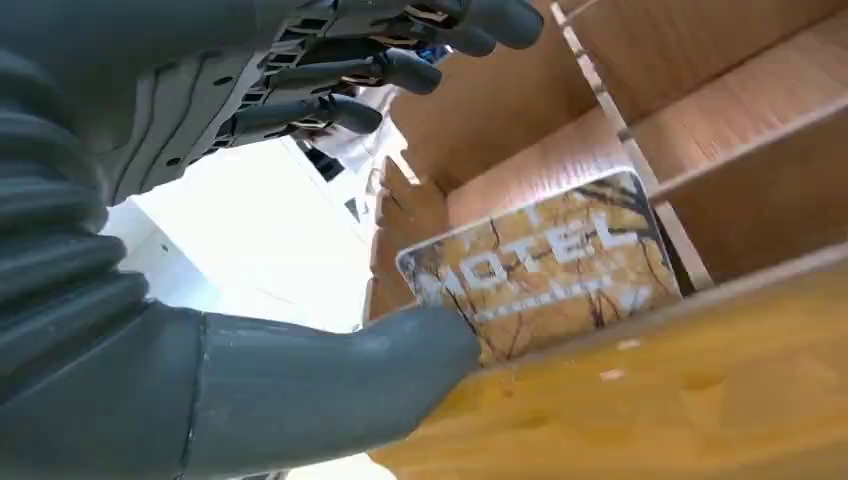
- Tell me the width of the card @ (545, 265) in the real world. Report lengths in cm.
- About 4.6 cm across.
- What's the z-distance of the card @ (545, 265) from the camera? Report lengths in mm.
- Maybe 91 mm.
